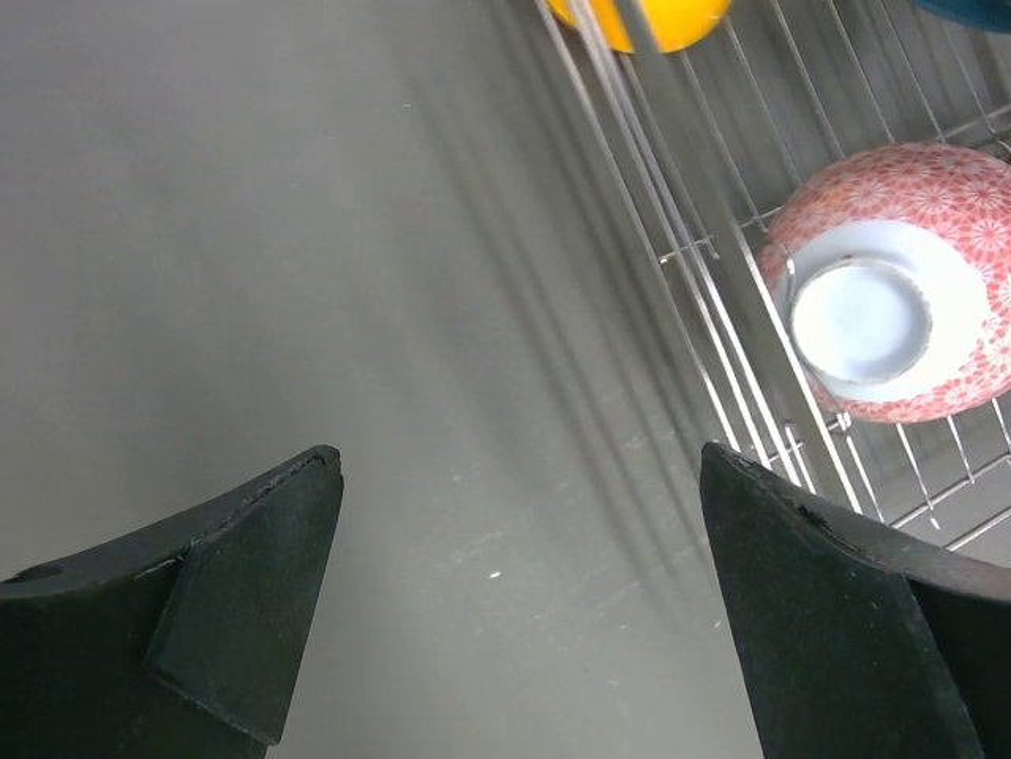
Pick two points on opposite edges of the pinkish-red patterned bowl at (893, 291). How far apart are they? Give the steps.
Real size ≈ 10.6 cm
Edges: (883, 147), (883, 421)
Size in pixels = 421 - 147 = 274 px
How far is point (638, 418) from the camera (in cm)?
30.5
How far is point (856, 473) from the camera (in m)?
0.330
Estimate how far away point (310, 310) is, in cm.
27.5
